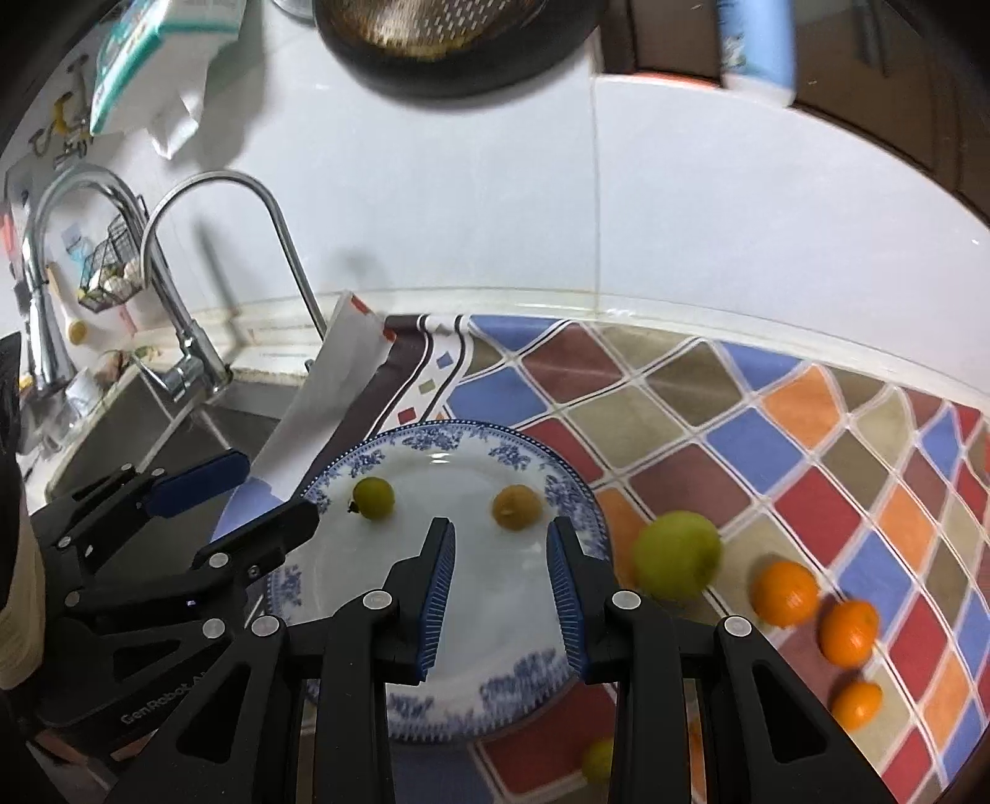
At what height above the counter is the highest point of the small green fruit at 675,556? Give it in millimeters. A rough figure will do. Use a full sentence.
Measured up from the counter, the highest point of the small green fruit at 675,556 is at 45 mm.
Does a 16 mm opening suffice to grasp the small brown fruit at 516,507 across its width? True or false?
false
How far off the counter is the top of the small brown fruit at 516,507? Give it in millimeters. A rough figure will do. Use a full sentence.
The top of the small brown fruit at 516,507 is 22 mm above the counter.
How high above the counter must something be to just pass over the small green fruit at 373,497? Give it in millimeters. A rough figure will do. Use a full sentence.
The top of the small green fruit at 373,497 is 26 mm above the counter.
